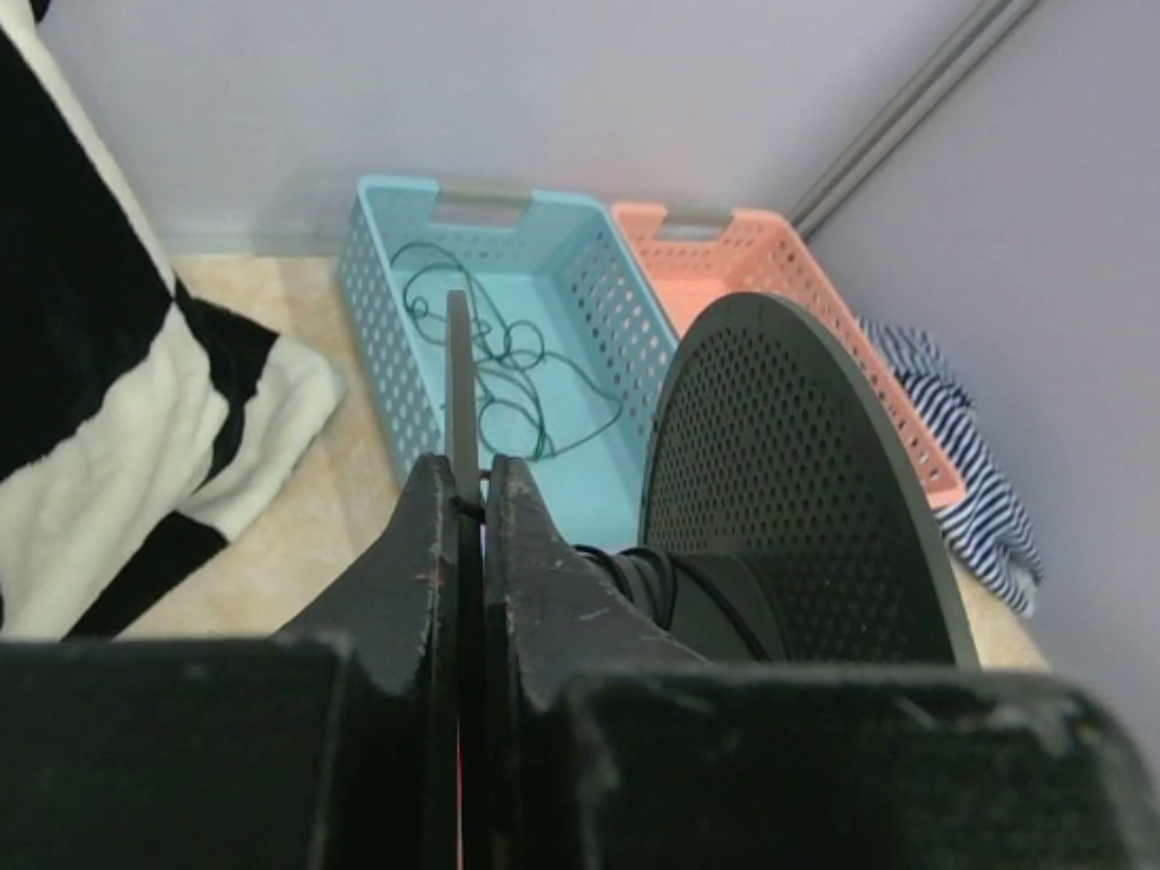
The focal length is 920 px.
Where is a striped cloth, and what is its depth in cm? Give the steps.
Location: (983, 526)
Edge pixels: (888, 327), (1029, 614)
Span in pixels = √((1029 - 888)² + (614 - 327)²) = 320 px
Real span ≈ 28.3 cm
Depth = focal length × real span / span in pixels = 920 × 28.3 / 320 = 81.4 cm
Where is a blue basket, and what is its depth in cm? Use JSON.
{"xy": [534, 240], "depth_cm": 72.2}
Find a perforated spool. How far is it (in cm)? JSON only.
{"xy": [777, 479], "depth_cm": 18.3}
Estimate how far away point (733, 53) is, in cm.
73.3
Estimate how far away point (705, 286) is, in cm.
85.5
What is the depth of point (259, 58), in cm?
56.7
